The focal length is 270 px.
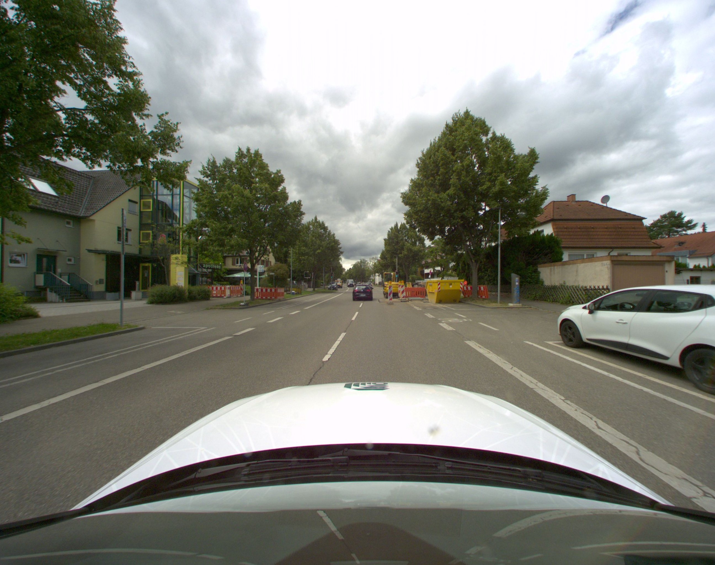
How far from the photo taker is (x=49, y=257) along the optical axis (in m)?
18.6

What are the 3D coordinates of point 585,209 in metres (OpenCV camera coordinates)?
(21.52, -6.79, 25.82)

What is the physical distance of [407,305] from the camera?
17.5 metres

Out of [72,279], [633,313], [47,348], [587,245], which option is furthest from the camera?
[587,245]

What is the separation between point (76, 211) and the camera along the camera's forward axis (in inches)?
784

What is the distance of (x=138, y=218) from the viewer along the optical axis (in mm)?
23788

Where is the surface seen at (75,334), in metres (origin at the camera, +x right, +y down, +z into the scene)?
(-8.48, 1.55, 7.91)

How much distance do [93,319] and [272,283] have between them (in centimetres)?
2925

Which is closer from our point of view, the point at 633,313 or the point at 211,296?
the point at 633,313

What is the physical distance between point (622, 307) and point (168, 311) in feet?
61.1

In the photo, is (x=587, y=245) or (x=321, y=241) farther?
(x=321, y=241)

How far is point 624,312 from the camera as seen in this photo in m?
4.89

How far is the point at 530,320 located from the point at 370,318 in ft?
20.3

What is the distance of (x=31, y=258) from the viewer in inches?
691

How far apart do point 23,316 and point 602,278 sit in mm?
25984

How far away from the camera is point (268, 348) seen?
21.2 feet

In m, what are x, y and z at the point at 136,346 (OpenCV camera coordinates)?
(-5.84, 1.69, 6.93)

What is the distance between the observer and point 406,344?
6565mm

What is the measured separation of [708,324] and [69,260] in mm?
31065

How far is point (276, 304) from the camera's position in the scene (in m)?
20.6

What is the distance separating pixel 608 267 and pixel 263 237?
65.8 feet

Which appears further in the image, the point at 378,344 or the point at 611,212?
the point at 611,212

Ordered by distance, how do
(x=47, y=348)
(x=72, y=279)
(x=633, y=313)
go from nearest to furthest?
(x=633, y=313)
(x=47, y=348)
(x=72, y=279)
